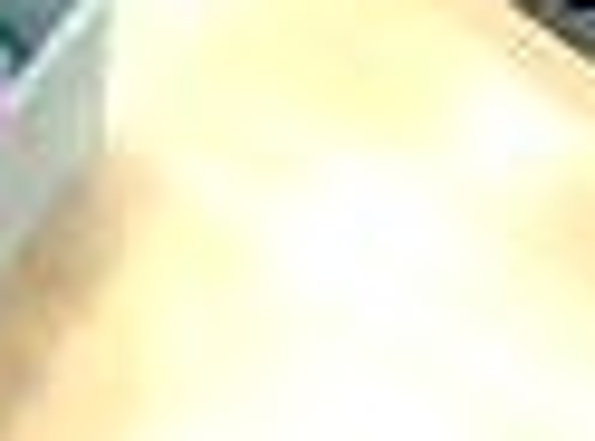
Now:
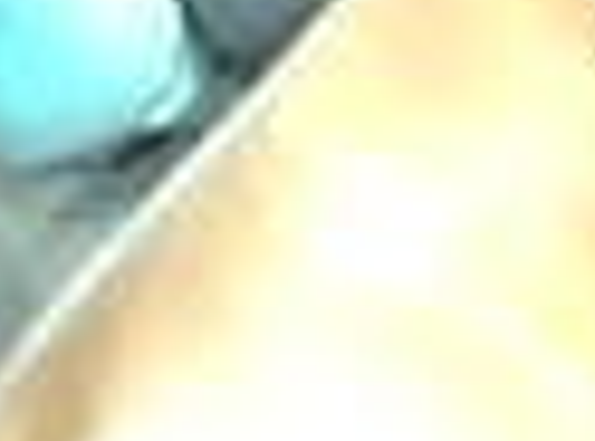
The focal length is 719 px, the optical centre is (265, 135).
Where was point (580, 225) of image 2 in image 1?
[450, 182]
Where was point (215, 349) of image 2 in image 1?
[93, 355]
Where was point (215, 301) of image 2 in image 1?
[87, 311]
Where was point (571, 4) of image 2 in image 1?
out of view
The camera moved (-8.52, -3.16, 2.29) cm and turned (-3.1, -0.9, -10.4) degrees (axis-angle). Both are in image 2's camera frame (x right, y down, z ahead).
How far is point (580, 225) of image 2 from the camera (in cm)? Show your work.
Match in image 1: (450, 182)
Lens distortion: too large to triangulate
Depth ≈ 46.8 cm
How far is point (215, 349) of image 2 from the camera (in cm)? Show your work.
Match in image 1: (93, 355)
Lens distortion: too large to triangulate
Depth ≈ 38.7 cm
